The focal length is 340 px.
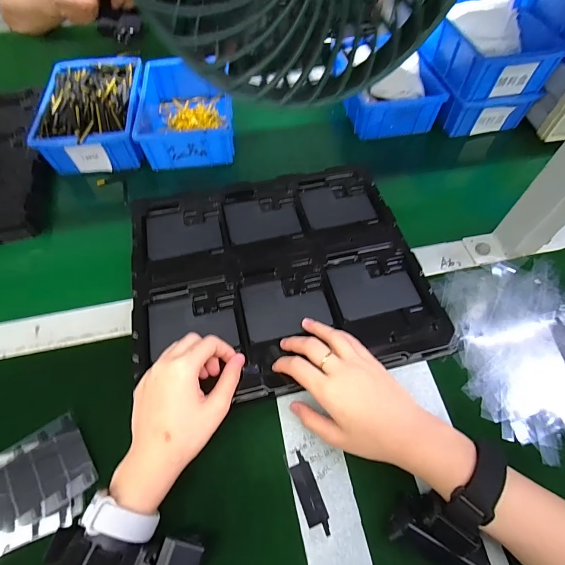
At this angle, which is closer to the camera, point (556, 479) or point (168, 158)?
point (556, 479)

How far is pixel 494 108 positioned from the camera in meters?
0.523

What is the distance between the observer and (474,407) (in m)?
0.334

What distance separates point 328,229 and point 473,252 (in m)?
0.185

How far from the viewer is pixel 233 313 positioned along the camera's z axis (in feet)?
1.220

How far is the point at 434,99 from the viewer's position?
513 millimetres

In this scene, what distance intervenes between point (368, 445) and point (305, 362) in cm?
8.4

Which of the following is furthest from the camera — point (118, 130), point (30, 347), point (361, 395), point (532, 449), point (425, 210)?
point (425, 210)

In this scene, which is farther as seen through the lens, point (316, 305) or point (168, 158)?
point (168, 158)

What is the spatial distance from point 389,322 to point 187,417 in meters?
0.221

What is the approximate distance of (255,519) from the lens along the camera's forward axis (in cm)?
28.6

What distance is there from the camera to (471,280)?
1.330 ft

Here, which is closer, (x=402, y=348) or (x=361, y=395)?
(x=361, y=395)

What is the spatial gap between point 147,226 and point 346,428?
1.100ft

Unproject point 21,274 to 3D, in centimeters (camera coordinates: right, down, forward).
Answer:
(-41.1, -1.4, 54.3)

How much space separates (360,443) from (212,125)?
1.684 feet

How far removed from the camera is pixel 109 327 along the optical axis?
0.387 meters

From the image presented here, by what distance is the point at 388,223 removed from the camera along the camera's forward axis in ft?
1.404

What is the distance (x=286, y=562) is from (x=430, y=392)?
0.649ft

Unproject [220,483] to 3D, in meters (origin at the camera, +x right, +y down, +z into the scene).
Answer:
(-0.053, 0.172, 0.293)

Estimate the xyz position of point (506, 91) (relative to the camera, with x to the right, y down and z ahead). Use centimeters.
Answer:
(33.4, -28.5, 50.1)

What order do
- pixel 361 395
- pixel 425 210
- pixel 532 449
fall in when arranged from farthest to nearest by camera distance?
pixel 425 210
pixel 532 449
pixel 361 395

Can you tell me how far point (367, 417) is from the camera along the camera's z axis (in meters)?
0.279
